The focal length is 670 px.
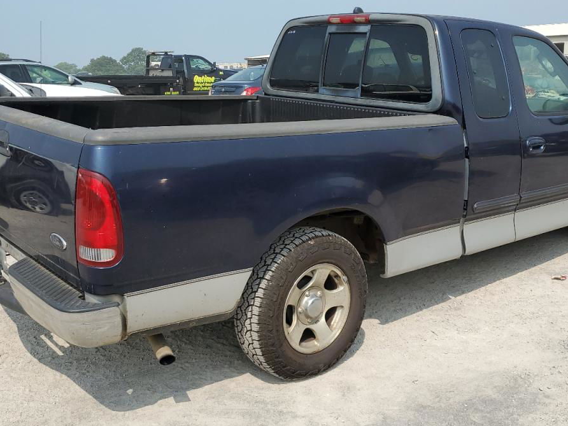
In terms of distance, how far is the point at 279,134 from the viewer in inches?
126

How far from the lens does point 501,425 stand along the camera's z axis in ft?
10.6

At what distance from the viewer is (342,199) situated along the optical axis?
11.3 ft

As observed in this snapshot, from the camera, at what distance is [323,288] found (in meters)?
3.56

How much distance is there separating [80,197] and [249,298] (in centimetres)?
98

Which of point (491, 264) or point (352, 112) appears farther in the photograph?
point (491, 264)

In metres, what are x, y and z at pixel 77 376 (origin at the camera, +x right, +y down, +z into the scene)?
(-1.12, 0.88, 3.64)

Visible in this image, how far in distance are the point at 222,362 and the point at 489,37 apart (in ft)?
9.02

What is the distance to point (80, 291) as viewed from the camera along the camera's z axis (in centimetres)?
291

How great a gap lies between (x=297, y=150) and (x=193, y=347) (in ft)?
4.80

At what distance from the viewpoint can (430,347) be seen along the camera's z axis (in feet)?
13.3

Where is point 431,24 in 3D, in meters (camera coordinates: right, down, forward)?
(0.93, -1.19, 4.20)

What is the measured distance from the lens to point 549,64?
503 centimetres

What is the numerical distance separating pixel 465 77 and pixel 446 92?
8.4 inches

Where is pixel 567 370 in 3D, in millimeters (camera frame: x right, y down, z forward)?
(1585, 880, 3774)

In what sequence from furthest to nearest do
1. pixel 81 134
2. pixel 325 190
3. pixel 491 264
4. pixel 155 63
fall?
1. pixel 155 63
2. pixel 491 264
3. pixel 325 190
4. pixel 81 134

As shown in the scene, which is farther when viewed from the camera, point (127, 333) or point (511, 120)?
point (511, 120)

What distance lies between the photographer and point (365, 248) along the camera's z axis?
4.09 metres

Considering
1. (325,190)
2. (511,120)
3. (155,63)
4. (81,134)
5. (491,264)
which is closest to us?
(81,134)

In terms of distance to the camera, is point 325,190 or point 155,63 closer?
point 325,190

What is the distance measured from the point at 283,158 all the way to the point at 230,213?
385 mm

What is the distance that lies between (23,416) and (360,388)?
1.68 metres

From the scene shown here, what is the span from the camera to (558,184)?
4.96 m
